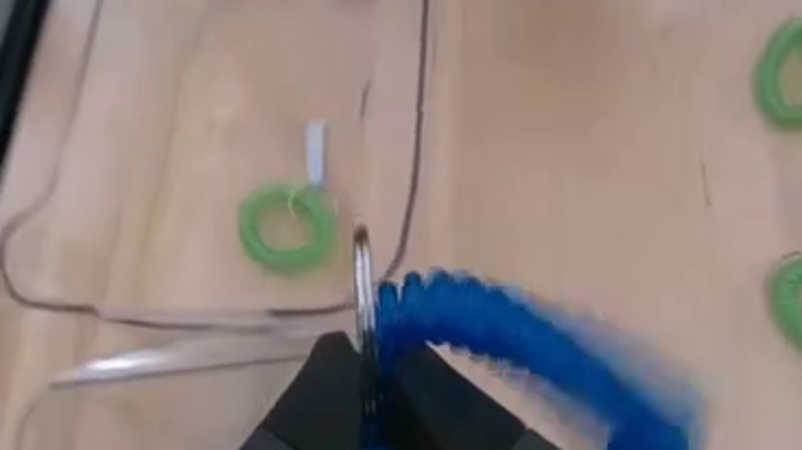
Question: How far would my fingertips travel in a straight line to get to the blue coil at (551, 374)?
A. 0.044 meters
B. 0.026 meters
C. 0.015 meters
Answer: B

